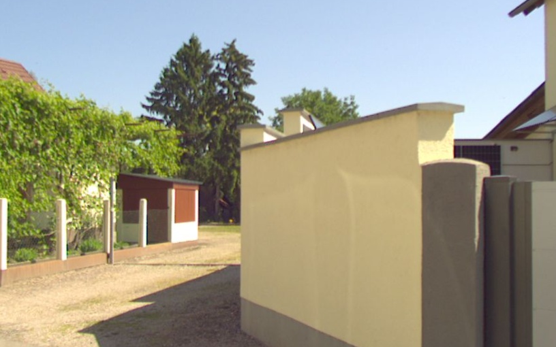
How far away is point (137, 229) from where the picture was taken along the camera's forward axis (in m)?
20.0

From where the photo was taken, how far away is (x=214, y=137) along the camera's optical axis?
60.9 meters

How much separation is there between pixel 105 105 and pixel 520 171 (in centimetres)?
1610

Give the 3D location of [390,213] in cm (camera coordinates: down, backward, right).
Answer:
(27, -478, 77)

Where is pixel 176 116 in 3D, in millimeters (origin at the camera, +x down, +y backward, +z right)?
(-4990, -60863, -9203)

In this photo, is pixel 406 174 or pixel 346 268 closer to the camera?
pixel 406 174

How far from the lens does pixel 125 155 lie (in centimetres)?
2031

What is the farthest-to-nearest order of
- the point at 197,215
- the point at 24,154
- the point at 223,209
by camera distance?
the point at 223,209, the point at 197,215, the point at 24,154

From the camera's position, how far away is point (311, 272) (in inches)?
235

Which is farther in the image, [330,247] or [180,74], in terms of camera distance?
[180,74]

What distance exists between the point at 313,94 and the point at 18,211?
64.5 meters

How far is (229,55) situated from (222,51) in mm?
2017

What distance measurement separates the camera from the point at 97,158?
746 inches

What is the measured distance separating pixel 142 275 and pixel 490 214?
393 inches

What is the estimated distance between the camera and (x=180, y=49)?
64.7 meters

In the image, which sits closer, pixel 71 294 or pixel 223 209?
pixel 71 294

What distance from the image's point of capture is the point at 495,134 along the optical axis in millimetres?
21595

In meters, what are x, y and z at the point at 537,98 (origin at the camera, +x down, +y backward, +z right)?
(-1.88, -18.47, 6.71)

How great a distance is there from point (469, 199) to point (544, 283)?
63cm

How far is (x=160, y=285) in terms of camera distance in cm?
1178

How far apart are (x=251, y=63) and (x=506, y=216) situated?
6167 cm

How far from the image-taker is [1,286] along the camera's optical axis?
11.2m

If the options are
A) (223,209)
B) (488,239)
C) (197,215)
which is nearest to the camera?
(488,239)
